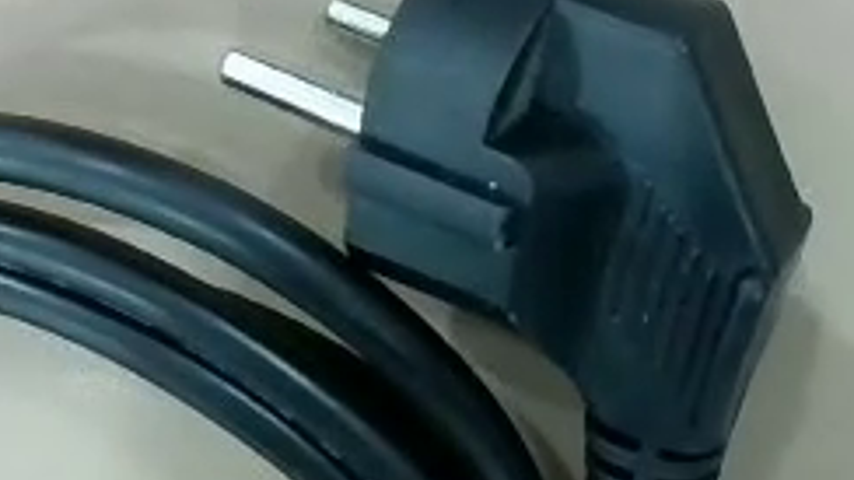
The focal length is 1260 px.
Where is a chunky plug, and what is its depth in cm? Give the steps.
Position in the image: (568, 169)
Endpoints: (464, 303), (746, 68)
Size in pixels = sqrt((746 - 464)^2 + (303 - 68)^2) = 367 px
Actual size: about 3.2 cm
Depth = focal length * actual size / size in pixels = 1260 * 3.2 / 367 = 11.0 cm
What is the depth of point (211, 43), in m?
0.13
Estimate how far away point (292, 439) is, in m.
0.12
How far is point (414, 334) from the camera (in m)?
0.13
